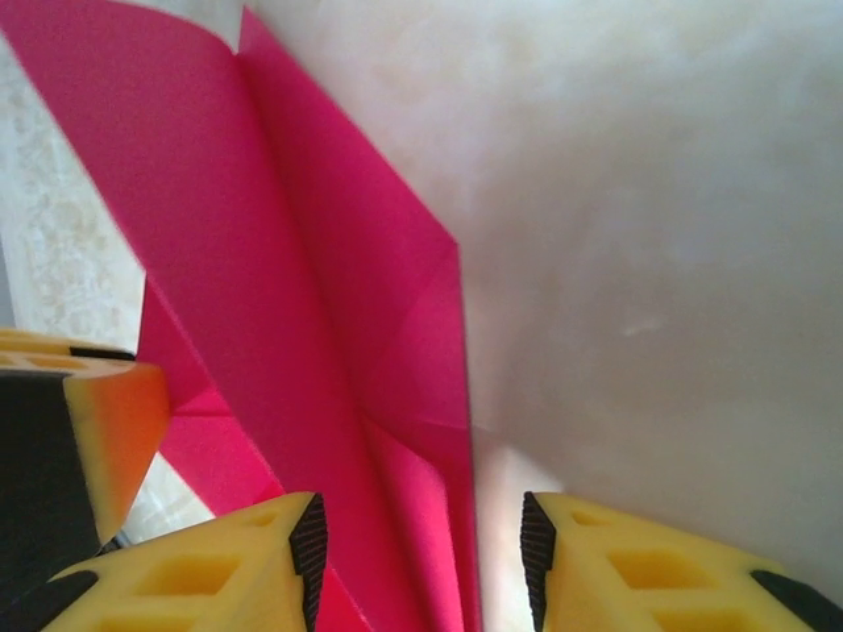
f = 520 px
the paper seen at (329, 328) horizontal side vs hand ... Left
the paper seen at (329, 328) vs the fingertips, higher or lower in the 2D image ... Higher
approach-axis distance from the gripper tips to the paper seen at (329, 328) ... 5 centimetres
